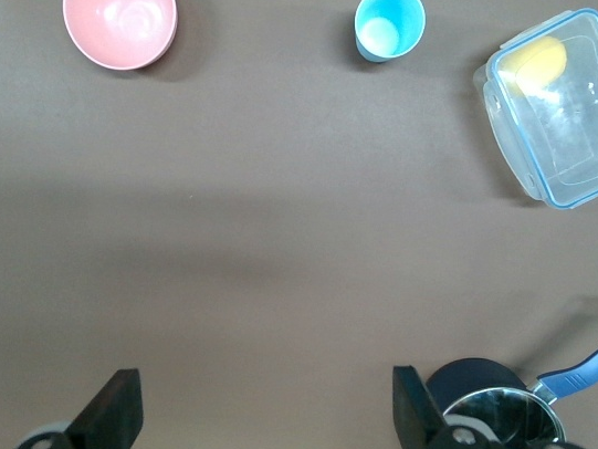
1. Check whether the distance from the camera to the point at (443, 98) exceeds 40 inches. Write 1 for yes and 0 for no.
0
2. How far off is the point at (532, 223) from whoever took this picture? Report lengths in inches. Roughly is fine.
23 inches
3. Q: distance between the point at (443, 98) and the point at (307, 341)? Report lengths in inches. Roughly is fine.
15 inches
